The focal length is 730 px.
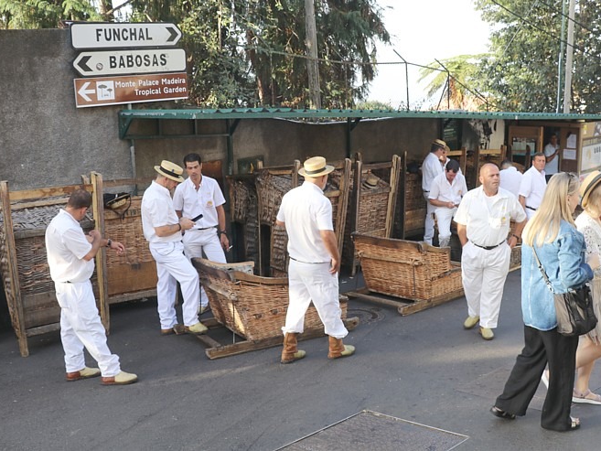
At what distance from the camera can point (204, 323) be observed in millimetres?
7854

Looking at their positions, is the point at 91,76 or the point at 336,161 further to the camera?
the point at 336,161

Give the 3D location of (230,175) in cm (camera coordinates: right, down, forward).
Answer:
(-96, -69, 1003)

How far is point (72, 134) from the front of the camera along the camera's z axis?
8625 mm

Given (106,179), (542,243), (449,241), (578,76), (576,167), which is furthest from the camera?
(578,76)

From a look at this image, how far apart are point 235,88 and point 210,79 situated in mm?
608

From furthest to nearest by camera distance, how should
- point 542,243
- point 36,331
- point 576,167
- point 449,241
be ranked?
point 576,167 → point 449,241 → point 36,331 → point 542,243

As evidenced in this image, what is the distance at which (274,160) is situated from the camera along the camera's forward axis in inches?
433

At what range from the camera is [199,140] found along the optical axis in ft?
32.4

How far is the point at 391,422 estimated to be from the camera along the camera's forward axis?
17.9ft

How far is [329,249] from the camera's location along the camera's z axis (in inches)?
254

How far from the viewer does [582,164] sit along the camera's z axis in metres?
14.6

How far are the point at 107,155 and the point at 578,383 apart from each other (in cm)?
600

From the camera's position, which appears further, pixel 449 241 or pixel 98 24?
pixel 449 241

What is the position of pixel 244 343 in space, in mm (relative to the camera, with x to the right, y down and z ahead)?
(-547, 1158, 7137)

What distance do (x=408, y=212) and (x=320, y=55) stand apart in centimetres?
867

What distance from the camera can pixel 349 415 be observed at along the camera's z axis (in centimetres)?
560

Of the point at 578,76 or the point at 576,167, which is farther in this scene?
the point at 578,76

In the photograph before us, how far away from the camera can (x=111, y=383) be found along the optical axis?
6.40m

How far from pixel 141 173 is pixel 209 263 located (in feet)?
7.86

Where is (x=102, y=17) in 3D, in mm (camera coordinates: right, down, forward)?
(-4302, -4523, 15900)

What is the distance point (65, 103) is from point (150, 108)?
1224 millimetres

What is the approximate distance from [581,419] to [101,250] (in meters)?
4.98
